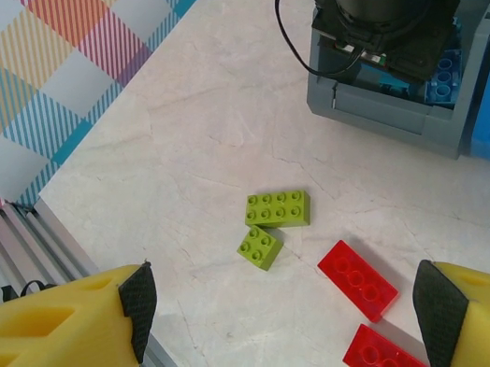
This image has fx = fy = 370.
- If only the right half of the picture were blacked out, would the red lego at [370, 292] be mostly blacked out too?
- Yes
- Poking the lime green brick at [285, 208] so it drifts toward the red lego at [370, 292]: left or right side, as the camera sees it?
- Left
- If the photo is revealed on screen with a downward wipe, which of the red lego at [370, 292] or the lime green brick at [285, 208] shows up first?
- The lime green brick
